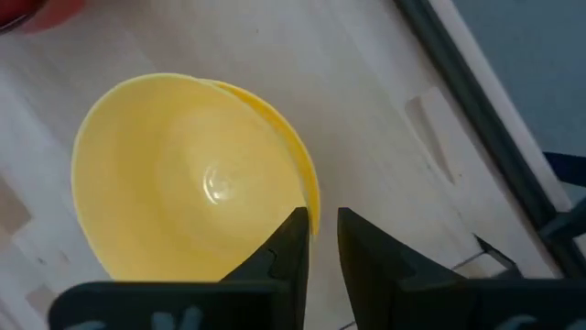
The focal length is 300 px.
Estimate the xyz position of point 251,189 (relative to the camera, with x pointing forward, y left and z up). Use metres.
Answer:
(0.164, 0.024, -0.012)

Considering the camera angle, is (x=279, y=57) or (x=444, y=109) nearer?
(x=279, y=57)

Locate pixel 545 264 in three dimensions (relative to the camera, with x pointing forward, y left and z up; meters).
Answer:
(0.322, -0.275, -0.107)

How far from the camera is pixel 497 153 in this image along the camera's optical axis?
29.9 centimetres

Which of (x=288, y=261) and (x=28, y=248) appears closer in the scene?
(x=288, y=261)

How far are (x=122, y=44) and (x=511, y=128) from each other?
341 mm

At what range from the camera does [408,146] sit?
17.4 cm

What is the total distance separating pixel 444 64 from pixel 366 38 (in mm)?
81

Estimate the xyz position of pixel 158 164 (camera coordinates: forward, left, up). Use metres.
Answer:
(0.157, 0.072, 0.001)

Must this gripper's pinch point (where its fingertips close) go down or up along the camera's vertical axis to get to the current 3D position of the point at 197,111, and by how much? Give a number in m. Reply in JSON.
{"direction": "up", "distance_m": 0.046}

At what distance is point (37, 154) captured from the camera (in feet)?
1.16

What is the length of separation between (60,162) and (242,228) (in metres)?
0.32

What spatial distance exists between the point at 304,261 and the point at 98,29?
19.0 cm

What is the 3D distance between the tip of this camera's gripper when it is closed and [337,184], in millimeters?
73

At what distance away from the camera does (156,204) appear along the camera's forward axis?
0.16 metres

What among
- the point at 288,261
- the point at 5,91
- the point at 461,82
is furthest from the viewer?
the point at 5,91

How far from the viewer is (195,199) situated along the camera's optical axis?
0.17m

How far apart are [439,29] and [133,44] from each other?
264mm

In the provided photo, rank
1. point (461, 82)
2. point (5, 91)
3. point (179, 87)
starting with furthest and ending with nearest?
1. point (5, 91)
2. point (461, 82)
3. point (179, 87)

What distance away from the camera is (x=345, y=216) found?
9.6 cm

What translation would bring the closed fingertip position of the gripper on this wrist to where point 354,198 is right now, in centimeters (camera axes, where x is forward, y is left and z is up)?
(7.1, -2.6, -0.1)

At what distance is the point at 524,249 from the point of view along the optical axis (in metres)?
0.32

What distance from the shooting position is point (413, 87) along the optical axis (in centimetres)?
30.8

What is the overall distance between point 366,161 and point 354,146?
0.038ft

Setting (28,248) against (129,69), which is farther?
(28,248)

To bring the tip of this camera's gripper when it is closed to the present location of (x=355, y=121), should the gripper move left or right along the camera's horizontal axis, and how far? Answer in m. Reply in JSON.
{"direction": "right", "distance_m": 0.025}

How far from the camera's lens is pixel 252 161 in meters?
0.16
